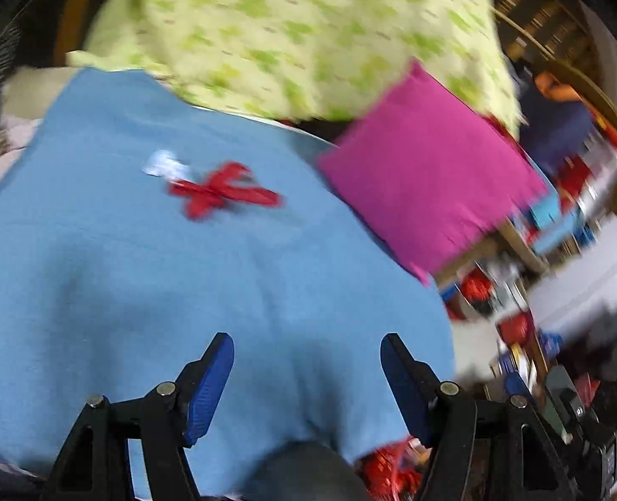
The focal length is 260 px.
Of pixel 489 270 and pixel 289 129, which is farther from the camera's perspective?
pixel 489 270

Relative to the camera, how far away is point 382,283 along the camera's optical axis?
490mm

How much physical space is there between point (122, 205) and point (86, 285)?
0.14 meters

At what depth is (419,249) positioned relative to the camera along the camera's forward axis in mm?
501

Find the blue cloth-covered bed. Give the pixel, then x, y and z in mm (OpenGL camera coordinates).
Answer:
(145, 268), at (-210, -19, -287)

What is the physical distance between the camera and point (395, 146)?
0.47m

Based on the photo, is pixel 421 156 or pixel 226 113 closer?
pixel 421 156

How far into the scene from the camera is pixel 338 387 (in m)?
0.31

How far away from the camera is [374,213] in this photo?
53.8cm

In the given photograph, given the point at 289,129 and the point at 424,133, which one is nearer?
the point at 424,133

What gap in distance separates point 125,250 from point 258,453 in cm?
30.5

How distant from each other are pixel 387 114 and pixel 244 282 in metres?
0.44

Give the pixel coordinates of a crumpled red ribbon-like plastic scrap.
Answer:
(221, 189)

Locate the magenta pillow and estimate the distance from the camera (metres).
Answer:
(432, 179), 0.441 metres

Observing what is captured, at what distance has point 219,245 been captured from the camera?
36.0 centimetres

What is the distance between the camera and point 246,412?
24.1 centimetres

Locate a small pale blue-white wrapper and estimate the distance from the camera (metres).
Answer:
[164,166], 0.367 metres

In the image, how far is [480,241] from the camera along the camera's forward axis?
2.090 feet

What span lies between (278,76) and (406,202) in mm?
642

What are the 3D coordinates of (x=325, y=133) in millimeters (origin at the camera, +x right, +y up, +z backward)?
(63, 423, -870)

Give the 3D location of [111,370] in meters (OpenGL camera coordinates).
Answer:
(-0.215, -0.126, -0.198)
